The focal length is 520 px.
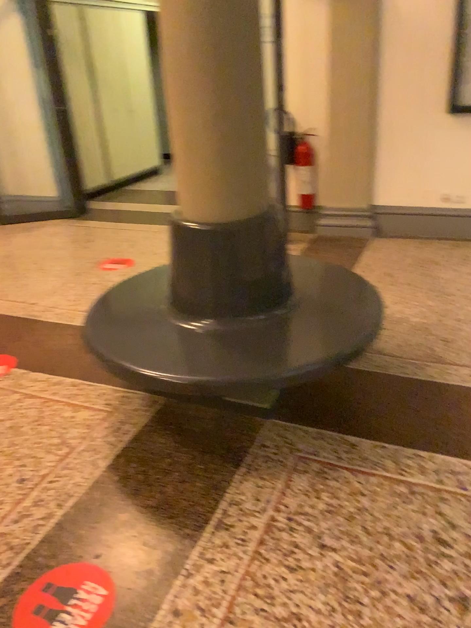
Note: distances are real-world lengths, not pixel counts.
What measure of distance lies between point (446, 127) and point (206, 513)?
360cm

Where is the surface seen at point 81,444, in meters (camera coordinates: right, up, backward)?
(-0.66, -0.59, -2.24)

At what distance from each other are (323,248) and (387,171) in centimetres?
85

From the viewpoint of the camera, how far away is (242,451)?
2.14 meters

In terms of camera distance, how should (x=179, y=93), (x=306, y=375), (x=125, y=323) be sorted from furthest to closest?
1. (x=125, y=323)
2. (x=179, y=93)
3. (x=306, y=375)

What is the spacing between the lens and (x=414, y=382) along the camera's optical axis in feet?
8.18

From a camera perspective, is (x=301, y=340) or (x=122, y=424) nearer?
(x=301, y=340)

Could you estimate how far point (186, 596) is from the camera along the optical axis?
156 cm

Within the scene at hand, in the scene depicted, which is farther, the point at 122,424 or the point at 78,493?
the point at 122,424

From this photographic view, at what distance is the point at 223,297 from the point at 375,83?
2.89 m

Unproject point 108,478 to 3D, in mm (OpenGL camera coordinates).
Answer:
(-494, -669, -2039)

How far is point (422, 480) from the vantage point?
1.93 meters

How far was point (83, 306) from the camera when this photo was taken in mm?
3623

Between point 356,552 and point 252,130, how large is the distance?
1.50 metres

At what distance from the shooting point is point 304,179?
4434 mm

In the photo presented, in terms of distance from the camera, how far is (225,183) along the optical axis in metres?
2.03

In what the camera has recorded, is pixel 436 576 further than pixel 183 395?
No

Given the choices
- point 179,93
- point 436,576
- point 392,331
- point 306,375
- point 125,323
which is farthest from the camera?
point 392,331

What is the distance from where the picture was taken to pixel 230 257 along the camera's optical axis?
2.08 m

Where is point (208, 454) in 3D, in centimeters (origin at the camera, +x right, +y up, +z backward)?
(-11, -60, -214)

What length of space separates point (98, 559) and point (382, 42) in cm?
403

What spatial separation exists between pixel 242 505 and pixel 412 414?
883mm

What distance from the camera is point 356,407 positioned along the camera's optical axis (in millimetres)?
2344
